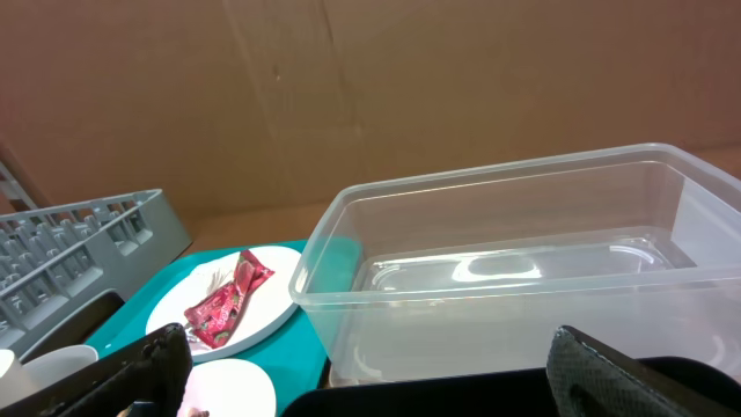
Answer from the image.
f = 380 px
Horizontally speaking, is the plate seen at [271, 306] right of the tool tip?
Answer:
No.
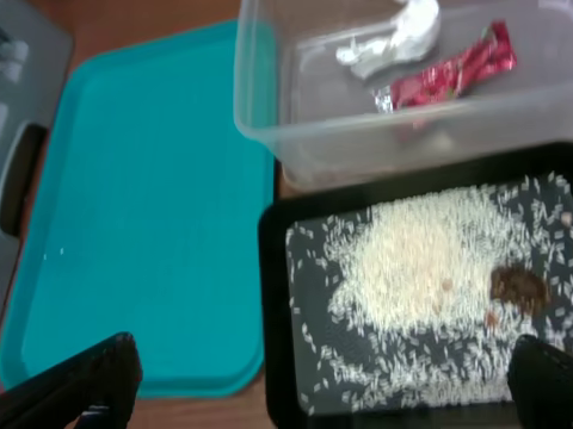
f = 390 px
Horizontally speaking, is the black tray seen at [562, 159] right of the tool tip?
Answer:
Yes.
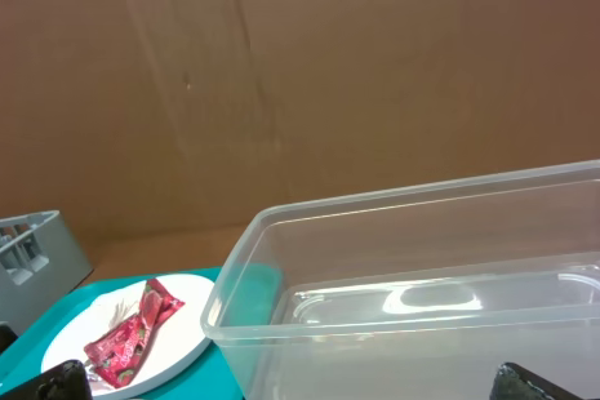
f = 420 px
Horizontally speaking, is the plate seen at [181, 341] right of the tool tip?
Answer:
No.
